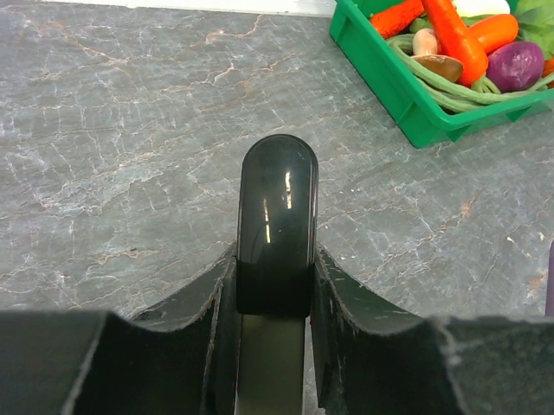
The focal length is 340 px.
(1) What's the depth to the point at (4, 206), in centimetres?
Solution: 26.1 centimetres
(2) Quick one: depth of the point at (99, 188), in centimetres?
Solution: 28.6 centimetres
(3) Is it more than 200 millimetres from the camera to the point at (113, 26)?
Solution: yes
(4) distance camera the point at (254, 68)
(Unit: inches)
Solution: 15.9 inches
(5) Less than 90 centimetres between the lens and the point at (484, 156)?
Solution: yes
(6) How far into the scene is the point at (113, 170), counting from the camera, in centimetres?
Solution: 29.7 centimetres
